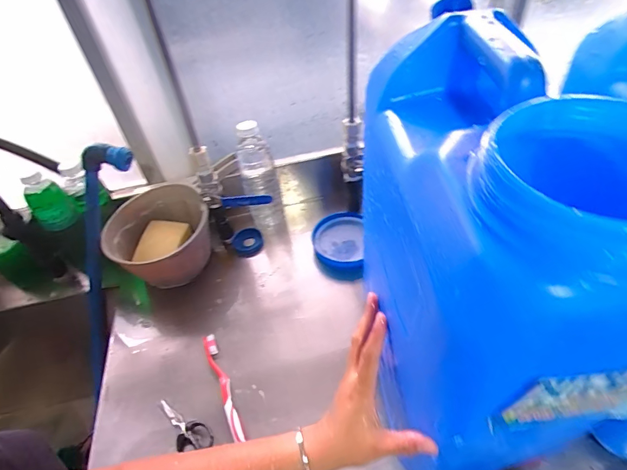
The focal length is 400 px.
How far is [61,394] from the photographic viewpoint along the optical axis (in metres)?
0.931

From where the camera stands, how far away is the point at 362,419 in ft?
1.226

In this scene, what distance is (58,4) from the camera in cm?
63.8

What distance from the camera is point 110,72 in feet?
2.354

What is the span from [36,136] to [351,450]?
0.868 meters

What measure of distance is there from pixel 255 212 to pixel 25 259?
1.372ft

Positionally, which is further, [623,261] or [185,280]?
[185,280]

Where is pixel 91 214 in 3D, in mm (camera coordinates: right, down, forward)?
(-378, -35, 678)

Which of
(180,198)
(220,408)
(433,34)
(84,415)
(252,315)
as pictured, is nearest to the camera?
(433,34)

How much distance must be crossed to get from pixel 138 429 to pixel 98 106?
0.581m

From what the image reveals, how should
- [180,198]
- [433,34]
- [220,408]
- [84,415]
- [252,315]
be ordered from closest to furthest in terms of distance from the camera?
[433,34] → [220,408] → [252,315] → [180,198] → [84,415]

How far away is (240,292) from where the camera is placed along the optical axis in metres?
0.688

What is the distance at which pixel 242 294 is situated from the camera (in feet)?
2.247

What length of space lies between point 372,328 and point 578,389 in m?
0.172

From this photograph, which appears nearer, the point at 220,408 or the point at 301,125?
the point at 220,408

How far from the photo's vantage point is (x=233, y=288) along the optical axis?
695 mm

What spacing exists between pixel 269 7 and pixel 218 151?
0.989ft

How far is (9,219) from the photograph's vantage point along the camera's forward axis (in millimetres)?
635

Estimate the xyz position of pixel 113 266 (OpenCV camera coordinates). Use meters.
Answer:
(-0.360, 0.057, 0.718)

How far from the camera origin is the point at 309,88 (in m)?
0.768

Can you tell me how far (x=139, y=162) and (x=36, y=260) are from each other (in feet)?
0.852

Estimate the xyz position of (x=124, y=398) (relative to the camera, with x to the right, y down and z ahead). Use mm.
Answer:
(-277, 240, 584)

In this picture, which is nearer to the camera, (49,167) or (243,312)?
(243,312)
